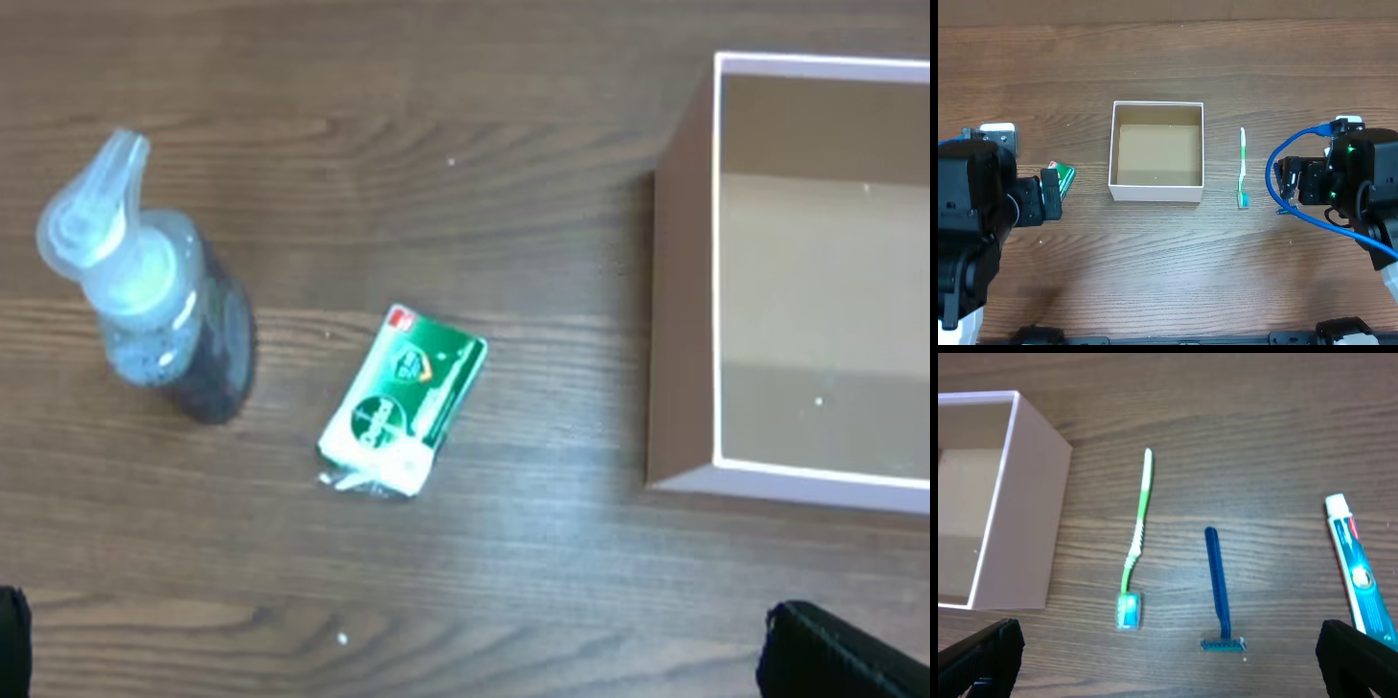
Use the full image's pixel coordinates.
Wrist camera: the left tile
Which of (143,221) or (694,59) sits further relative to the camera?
(694,59)

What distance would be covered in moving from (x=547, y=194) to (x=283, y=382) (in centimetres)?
18.6

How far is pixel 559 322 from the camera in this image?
418 millimetres

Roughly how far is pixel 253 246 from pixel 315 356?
0.254 feet

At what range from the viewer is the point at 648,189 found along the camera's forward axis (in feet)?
1.447

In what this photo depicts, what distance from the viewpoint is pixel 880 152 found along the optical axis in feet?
1.349

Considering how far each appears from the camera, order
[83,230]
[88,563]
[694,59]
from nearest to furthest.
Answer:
[83,230] → [88,563] → [694,59]

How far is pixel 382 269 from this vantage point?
42.4 centimetres

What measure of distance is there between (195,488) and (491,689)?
0.184 meters

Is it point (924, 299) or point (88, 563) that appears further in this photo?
point (924, 299)

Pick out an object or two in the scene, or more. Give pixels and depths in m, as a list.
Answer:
- green packet (401, 398): 0.375 m
- spray bottle (161, 304): 0.296 m

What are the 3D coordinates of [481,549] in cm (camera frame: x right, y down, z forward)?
(0.8, 10.3, 38.3)

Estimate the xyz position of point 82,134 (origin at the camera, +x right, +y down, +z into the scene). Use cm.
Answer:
(-23.9, -13.4, 44.7)

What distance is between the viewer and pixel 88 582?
374mm

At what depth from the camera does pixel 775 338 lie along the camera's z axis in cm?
41.6

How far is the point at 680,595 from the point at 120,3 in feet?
1.616

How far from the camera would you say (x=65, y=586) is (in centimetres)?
37.3

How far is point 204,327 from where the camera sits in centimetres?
32.5
